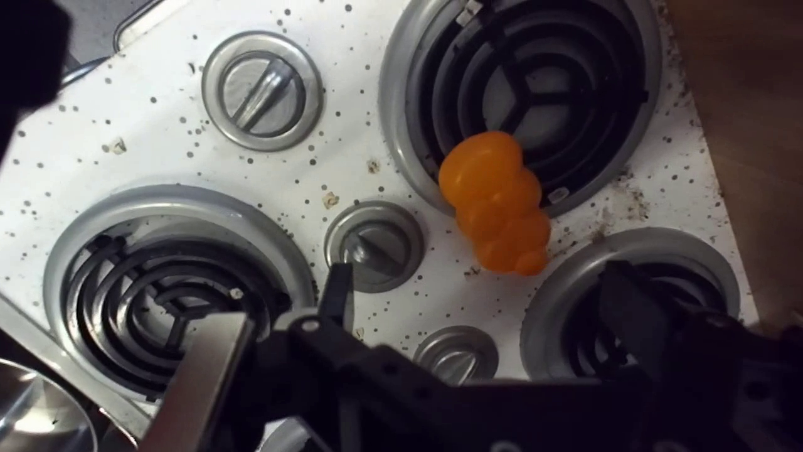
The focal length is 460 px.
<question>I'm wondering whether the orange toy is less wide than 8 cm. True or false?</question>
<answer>True</answer>
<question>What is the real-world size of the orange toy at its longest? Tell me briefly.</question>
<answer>Best guess, 7.5 cm.</answer>
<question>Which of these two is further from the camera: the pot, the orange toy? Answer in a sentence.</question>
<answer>The pot is further away.</answer>
